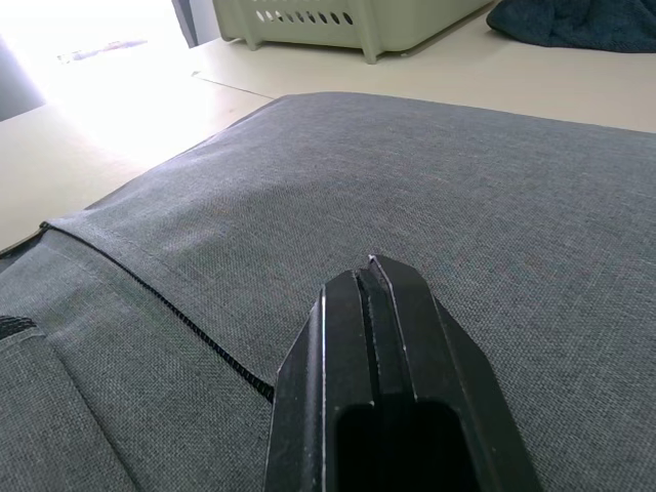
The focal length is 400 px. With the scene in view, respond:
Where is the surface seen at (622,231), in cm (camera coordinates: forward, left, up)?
(11.5, -8.5, 0.5)

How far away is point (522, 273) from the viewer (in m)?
0.105

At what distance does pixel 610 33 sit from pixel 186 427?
414 mm

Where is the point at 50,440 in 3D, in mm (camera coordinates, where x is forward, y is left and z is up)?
(89, 62, -43)

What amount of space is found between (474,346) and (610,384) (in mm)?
36

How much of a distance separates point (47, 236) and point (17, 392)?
3.95 inches

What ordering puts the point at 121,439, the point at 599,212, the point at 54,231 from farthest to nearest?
the point at 54,231 → the point at 599,212 → the point at 121,439

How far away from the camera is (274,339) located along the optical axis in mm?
99

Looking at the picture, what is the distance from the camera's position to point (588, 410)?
7.6 cm

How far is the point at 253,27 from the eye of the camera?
0.527 meters

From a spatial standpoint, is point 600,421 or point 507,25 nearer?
point 600,421

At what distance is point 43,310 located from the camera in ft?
0.433

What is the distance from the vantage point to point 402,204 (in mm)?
136

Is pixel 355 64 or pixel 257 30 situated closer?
pixel 355 64

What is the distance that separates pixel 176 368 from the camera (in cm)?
10.0

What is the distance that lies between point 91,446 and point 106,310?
47 mm

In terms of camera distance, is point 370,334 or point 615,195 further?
point 615,195

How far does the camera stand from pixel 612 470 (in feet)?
0.224

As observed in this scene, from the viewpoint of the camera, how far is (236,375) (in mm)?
95

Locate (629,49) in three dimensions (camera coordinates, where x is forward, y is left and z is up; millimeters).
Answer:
(313, -237, 155)

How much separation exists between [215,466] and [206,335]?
0.034 metres

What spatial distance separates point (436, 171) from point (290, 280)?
0.072 m

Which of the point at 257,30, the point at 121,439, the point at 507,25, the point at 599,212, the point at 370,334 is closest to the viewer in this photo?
the point at 370,334
